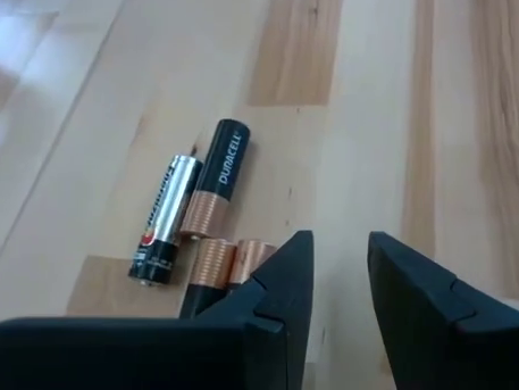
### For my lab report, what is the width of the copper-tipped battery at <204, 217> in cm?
1.3 centimeters

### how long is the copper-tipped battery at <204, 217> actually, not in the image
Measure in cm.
4.7 centimeters

